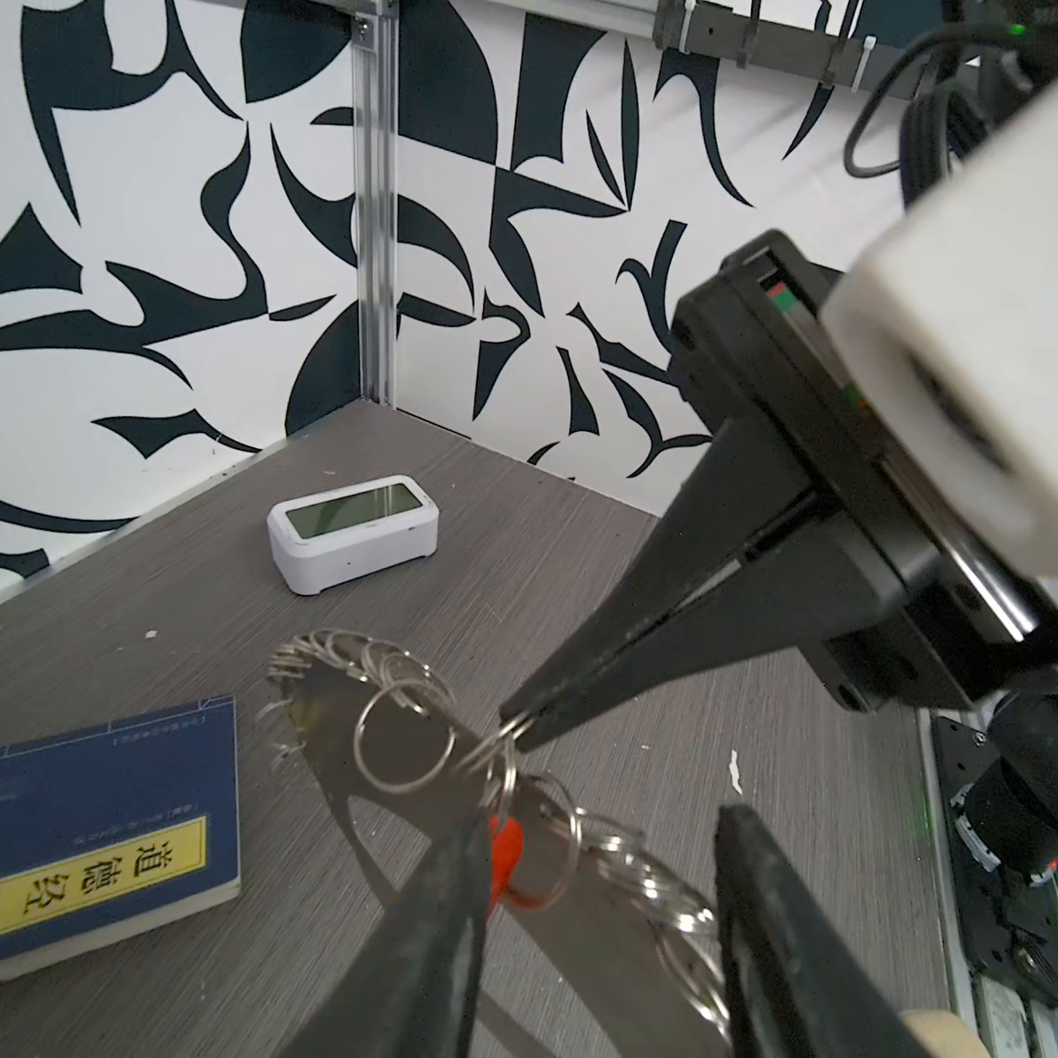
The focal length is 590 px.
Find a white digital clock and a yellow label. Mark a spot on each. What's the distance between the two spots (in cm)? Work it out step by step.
White digital clock: at (355, 531), depth ~ 51.3 cm
Yellow label: at (38, 894), depth ~ 30.1 cm
Gap across the image ~ 18.1 cm
Depth gap = 51.3 - 30.1 = 21.2 cm
Distance = sqrt(gap across the image**2 + depth gap**2) = sqrt(18.1**2 + 21.2**2) = 27.9 cm
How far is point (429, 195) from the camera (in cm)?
70.4
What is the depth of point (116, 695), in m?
0.407
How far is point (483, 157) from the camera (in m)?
0.664
